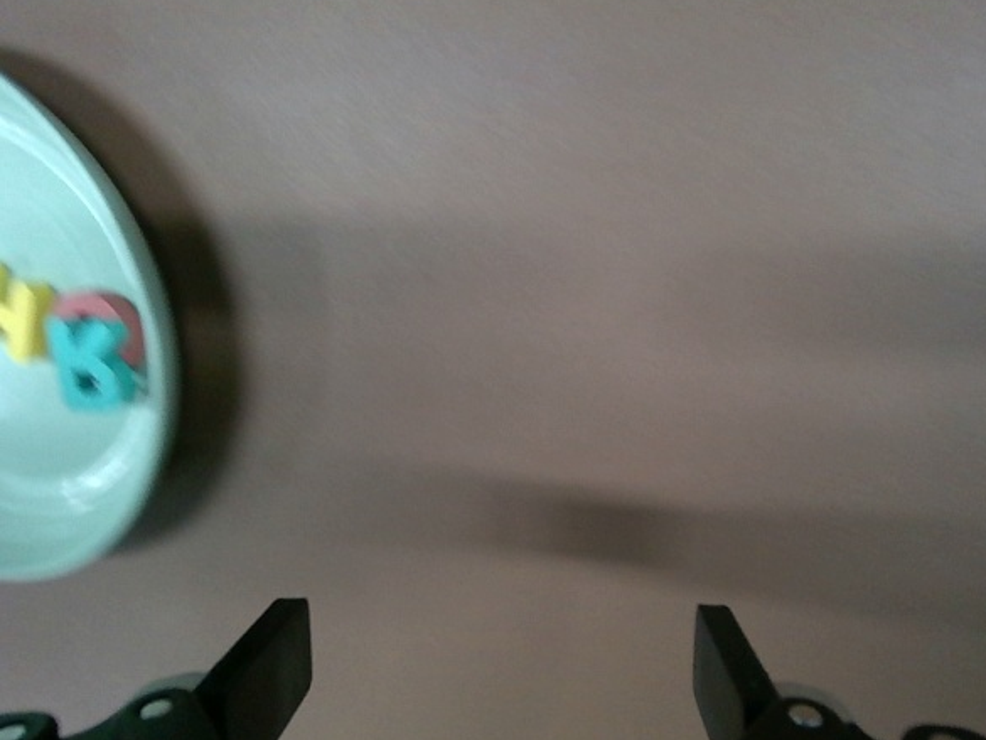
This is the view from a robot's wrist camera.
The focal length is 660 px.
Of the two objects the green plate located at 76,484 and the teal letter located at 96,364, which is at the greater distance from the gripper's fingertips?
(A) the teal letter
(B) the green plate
(B)
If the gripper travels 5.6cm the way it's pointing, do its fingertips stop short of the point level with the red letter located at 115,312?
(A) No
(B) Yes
(B)
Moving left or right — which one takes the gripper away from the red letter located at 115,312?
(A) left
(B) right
(B)
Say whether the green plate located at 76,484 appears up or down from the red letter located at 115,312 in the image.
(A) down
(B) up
(A)
